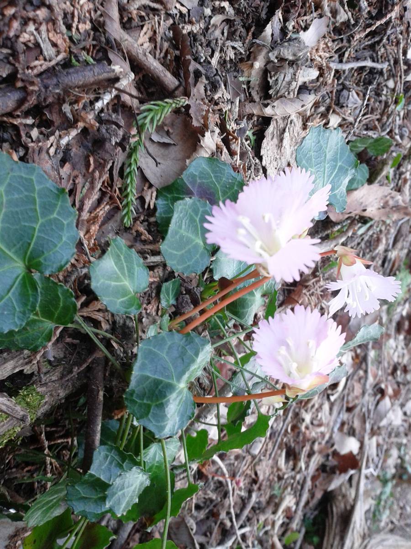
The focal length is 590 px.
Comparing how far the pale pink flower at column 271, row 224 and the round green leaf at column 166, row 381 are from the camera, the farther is the round green leaf.
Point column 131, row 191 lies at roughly 251mm from the camera.
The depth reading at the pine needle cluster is 248mm.
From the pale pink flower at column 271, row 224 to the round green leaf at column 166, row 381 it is 72mm.
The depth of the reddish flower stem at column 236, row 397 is 219mm.
